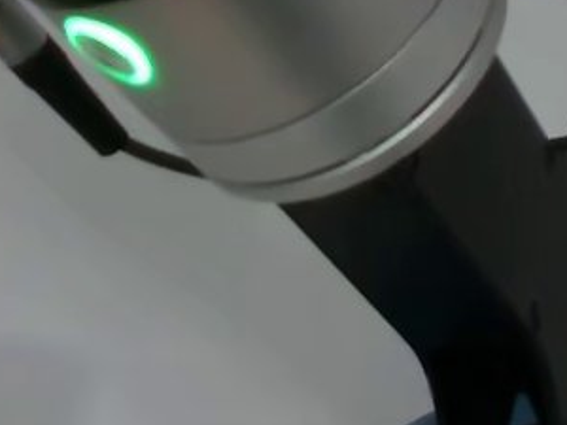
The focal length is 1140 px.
| depth to the point at column 171, row 246 (centimeters) | 51.7 |
| lens-to-point at column 409, row 384 distance (centimeters) | 45.2 |
| depth at the point at column 27, row 252 (centimeters) | 52.3 |
| closer: the point at column 214, row 384 or the point at column 526, row 16 | point at column 214, row 384 |
| 3D dist the point at column 171, row 246 to the point at column 21, row 399 (centimeters) | 9.4 |
| the point at column 21, row 399 depth from viewpoint (centimeters) | 46.7 |
